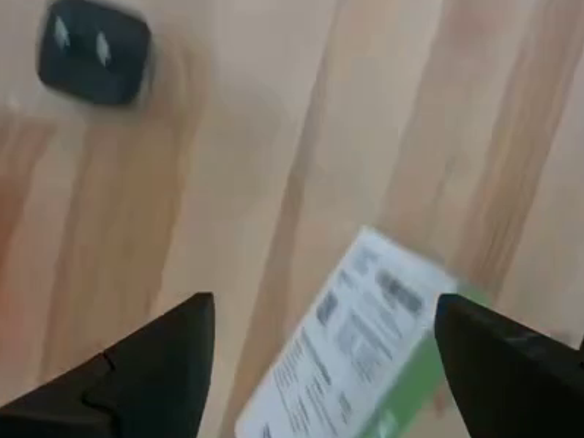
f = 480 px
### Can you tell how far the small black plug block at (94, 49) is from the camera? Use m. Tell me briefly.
0.180 m, roughly.

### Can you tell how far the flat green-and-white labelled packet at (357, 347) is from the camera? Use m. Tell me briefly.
0.173 m, roughly.

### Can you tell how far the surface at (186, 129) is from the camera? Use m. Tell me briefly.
0.232 m, roughly.

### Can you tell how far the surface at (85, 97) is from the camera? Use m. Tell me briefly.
0.182 m, roughly.

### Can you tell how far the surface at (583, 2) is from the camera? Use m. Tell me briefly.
0.287 m, roughly.

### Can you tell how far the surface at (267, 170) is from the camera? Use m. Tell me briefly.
0.246 m, roughly.

